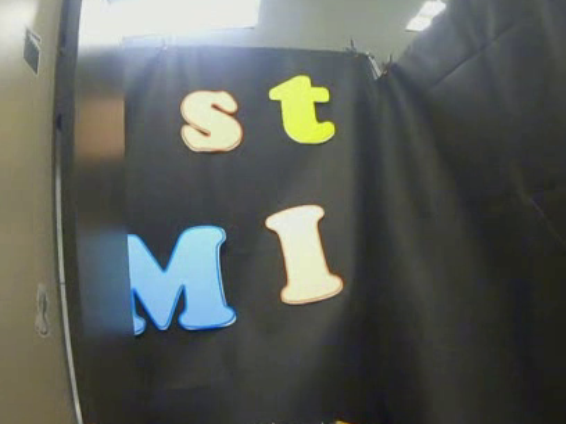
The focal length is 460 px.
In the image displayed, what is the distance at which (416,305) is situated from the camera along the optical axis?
3.307 feet

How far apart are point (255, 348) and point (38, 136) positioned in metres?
0.852

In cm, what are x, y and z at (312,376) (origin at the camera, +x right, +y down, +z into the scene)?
(8.5, 45.8, 103.1)

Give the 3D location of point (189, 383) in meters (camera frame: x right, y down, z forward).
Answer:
(-0.217, 0.473, 0.989)

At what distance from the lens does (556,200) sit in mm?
659

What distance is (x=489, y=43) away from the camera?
31.98 inches

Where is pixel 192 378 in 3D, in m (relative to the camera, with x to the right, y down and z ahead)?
(-0.211, 0.462, 0.994)

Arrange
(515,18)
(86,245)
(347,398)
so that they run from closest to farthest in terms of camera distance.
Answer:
1. (86,245)
2. (515,18)
3. (347,398)

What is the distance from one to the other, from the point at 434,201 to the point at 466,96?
30.4 centimetres

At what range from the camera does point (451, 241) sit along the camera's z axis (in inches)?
38.92

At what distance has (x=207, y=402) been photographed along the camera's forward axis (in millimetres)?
976

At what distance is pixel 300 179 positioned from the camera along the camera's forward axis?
4.066ft

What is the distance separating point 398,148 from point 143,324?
2.881 ft

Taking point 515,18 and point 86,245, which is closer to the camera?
point 86,245

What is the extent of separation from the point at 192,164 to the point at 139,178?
0.497 ft

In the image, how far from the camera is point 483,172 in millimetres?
882

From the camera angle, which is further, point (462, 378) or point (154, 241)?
point (154, 241)

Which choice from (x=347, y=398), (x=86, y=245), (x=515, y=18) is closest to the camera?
(x=86, y=245)

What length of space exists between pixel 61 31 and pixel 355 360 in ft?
3.337

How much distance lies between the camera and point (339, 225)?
119.5cm

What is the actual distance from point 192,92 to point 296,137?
35.2cm

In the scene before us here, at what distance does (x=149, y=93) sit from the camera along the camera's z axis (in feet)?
4.108
